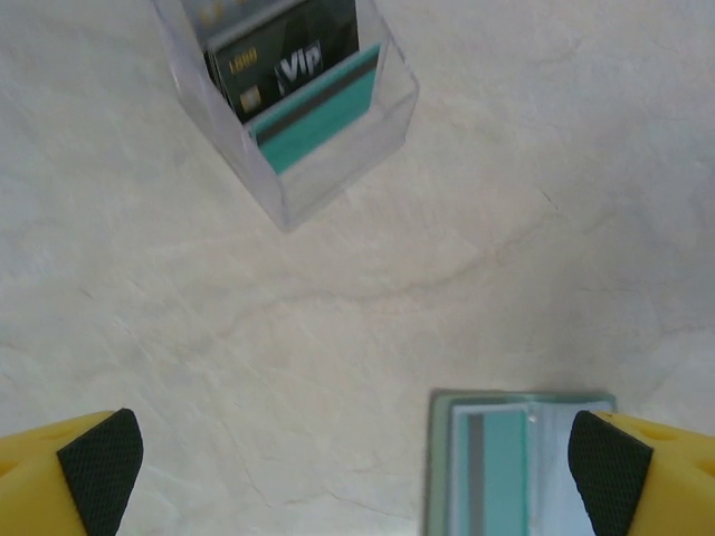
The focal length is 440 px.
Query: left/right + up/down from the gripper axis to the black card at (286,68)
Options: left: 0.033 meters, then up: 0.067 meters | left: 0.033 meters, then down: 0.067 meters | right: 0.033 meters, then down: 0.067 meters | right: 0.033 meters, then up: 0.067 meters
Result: left: 0.033 meters, then up: 0.067 meters
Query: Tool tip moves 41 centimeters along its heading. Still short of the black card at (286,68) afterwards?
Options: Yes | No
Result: No
